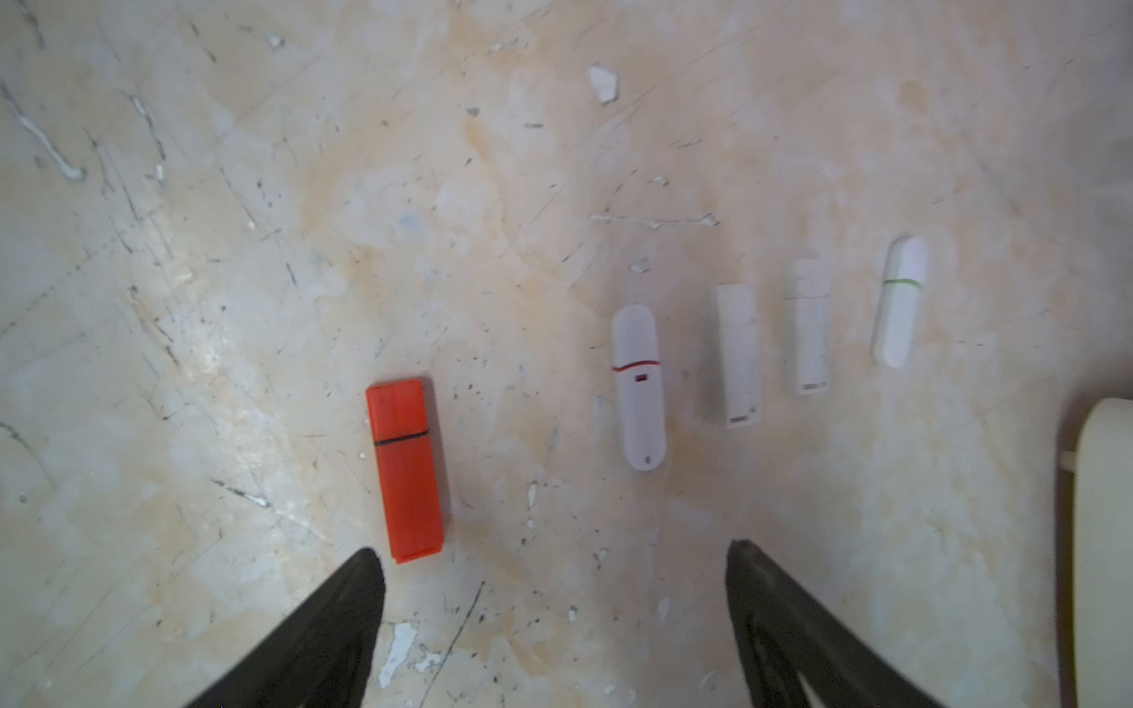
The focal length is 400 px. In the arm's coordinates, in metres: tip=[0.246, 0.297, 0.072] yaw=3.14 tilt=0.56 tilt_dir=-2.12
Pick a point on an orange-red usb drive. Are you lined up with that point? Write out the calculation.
Orange-red usb drive: at (406, 469)
Where the gripper would land: (509, 488)
Gap right in the picture ~ -0.036 m
Gap up in the picture ~ 0.011 m
Picture right, in the arm's axes = (cos(yaw), sin(yaw)) = (cos(3.14), sin(3.14)) = (-1.000, 0.002)
Picture up, in the arm's axes = (-sin(yaw), cos(yaw)) = (-0.002, -1.000)
Move = gap right * picture right + gap up * picture up = -0.036 * (-1.000, 0.002) + 0.011 * (-0.002, -1.000) = (0.036, -0.011) m
Goal = tip + move = (0.246, 0.297) + (0.036, -0.011) = (0.282, 0.286) m
Length of the move = sqrt(0.036**2 + (-0.011)**2) = 0.038 m
Lined up (within 0.02 m)? 0.038 >= 0.02, so no
